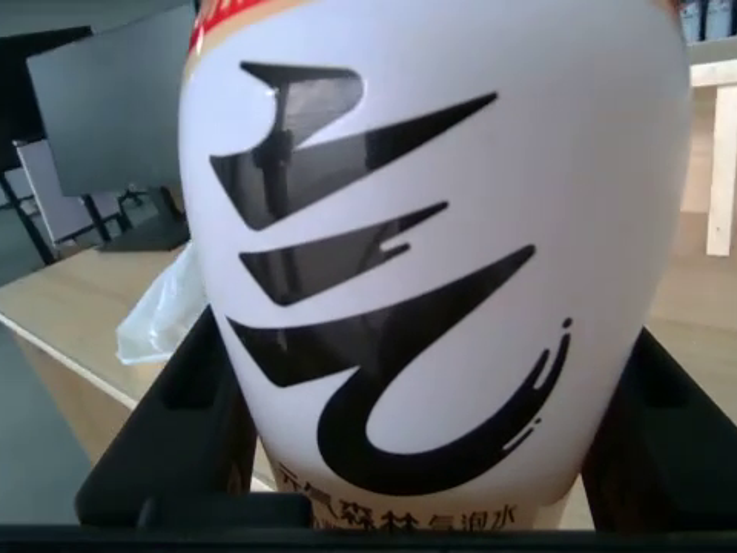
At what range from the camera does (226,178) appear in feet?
0.202

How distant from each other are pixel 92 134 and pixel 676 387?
1.257 m

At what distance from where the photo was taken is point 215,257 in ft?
0.227

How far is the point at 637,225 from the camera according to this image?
61 millimetres

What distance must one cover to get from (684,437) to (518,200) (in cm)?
4.8

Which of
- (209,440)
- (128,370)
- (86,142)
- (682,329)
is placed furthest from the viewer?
(86,142)

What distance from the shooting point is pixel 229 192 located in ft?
0.203

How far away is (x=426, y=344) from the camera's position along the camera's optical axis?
0.206 feet

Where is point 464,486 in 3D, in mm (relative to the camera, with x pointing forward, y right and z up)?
(75, 14, -31)

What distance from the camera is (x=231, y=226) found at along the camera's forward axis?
64mm

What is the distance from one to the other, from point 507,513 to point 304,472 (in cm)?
3.3

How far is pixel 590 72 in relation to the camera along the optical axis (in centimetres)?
5.2

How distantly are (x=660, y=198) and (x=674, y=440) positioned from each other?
1.45 inches

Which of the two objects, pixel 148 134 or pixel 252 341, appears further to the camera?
pixel 148 134

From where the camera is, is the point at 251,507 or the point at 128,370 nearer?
the point at 251,507

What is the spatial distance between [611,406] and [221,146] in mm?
73

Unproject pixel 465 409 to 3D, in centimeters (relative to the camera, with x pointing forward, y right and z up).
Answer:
(6.8, 1.3, -1.8)

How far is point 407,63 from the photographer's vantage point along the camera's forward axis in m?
0.051

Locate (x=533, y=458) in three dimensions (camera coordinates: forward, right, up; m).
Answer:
(0.075, 0.025, -0.027)

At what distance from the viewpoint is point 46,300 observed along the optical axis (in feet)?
2.902

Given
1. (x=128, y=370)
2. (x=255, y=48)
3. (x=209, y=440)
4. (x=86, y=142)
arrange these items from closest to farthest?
(x=255, y=48) < (x=209, y=440) < (x=128, y=370) < (x=86, y=142)

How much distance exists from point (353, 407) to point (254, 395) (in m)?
0.019

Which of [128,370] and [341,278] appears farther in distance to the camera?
[128,370]
